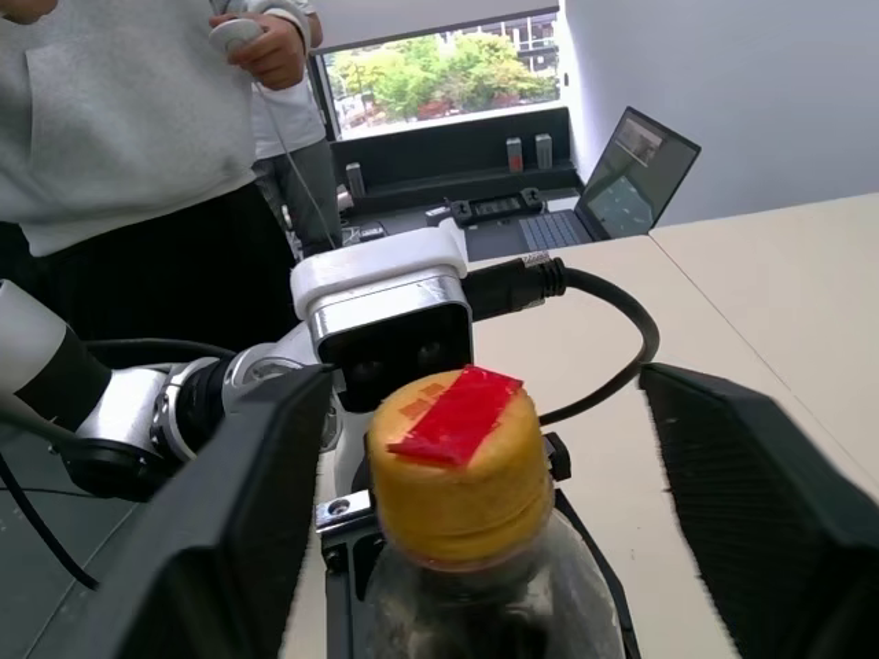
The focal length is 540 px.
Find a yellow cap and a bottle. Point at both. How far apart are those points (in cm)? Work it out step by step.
Yellow cap: at (469, 514), depth ≈ 7.9 cm
Bottle: at (484, 575), depth ≈ 8.6 cm
Difference across the image ≈ 1.3 cm
Depth difference = 8.6 - 7.9 = 0.7 cm
Total distance = √(difference across the image² + depth difference²) = √(1.3² + 0.7²) = 1.5 cm
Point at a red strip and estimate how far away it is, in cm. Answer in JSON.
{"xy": [462, 418], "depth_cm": 8.4}
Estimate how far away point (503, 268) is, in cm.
15.5
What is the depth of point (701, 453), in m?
0.08
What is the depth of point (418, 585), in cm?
9.1
